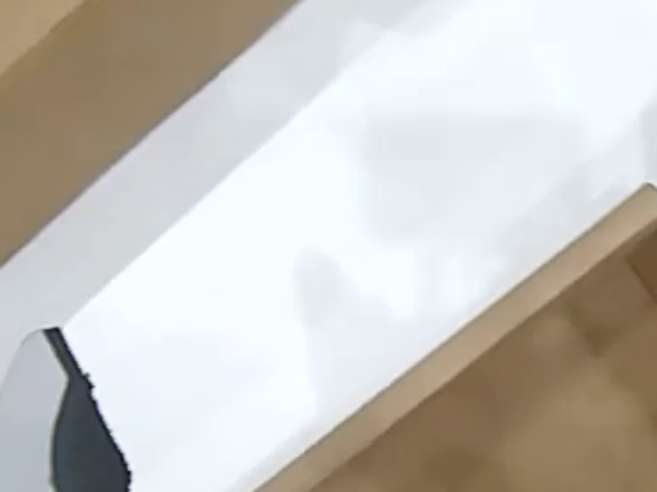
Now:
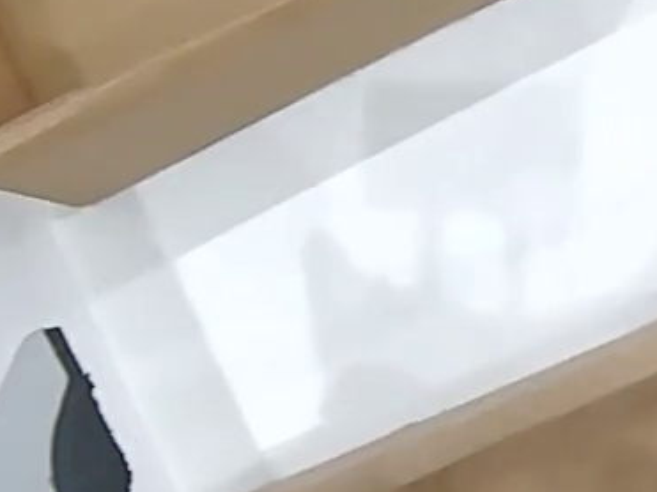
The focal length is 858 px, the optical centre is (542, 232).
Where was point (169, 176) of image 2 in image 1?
out of view
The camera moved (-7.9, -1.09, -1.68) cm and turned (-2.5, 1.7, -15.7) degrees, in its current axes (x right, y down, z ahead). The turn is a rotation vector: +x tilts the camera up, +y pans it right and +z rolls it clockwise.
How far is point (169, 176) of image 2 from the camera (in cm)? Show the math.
In image 1: out of view, so can't triangulate
Estimated depth ~ 26.3 cm
